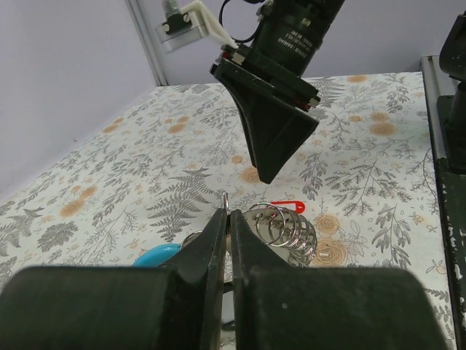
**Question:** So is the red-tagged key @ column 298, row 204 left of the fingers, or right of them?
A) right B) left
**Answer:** A

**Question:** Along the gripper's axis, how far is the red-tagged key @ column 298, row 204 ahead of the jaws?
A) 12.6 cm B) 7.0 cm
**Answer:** A

